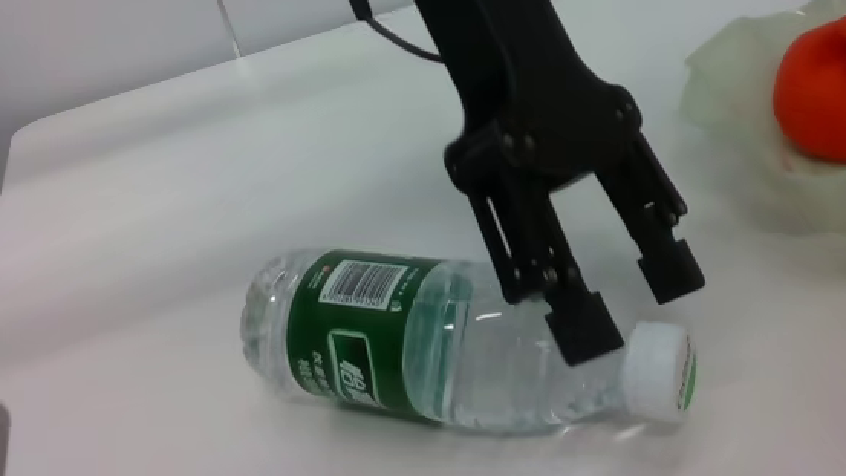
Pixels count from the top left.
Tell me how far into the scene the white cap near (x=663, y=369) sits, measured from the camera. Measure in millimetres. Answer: 318 millimetres
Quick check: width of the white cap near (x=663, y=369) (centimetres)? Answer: 2.5 centimetres
